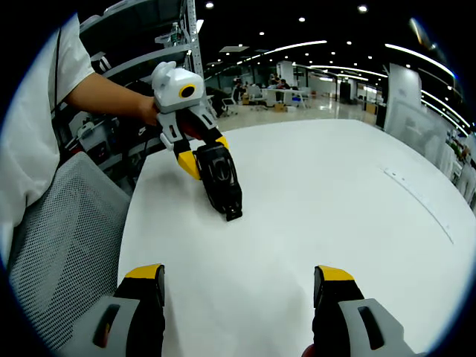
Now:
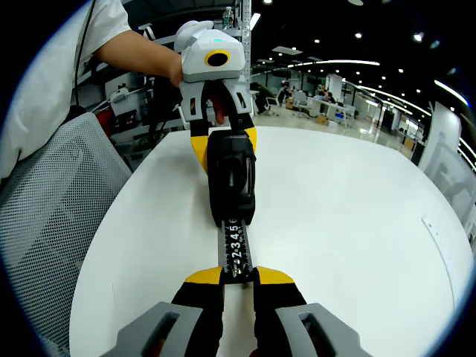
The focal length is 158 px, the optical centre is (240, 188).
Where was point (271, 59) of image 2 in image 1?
[219, 60]
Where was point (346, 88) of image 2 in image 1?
[297, 71]
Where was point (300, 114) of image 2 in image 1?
[257, 107]
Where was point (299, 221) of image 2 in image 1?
[277, 196]
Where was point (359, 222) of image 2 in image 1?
[325, 185]
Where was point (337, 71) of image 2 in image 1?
[286, 57]
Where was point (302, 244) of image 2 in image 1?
[284, 211]
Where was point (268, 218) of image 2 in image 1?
[253, 200]
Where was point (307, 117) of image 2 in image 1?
[265, 108]
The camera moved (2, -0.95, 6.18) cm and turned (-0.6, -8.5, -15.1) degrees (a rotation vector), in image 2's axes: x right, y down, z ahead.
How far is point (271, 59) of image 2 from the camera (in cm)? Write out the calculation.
Same point in image 1: (219, 60)
Lens distortion: too large to triangulate
Depth: about 414.2 cm
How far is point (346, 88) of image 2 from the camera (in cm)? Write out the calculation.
Same point in image 1: (297, 71)
Lens distortion: too large to triangulate
Depth: about 383.5 cm
